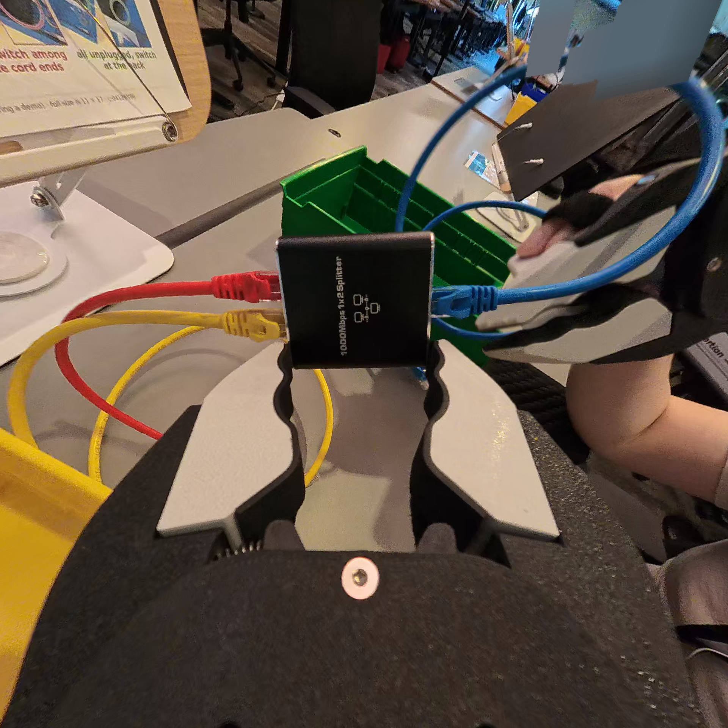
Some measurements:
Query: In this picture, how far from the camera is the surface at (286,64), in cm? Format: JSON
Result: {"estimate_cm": 254.1}
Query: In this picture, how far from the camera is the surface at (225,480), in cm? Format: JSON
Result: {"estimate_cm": 6.8}
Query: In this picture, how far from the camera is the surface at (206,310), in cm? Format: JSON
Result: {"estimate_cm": 31.9}
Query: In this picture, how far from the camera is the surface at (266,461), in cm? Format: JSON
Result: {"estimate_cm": 7.3}
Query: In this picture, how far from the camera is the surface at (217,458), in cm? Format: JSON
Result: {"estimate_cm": 7.3}
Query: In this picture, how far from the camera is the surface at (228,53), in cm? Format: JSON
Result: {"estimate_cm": 211.6}
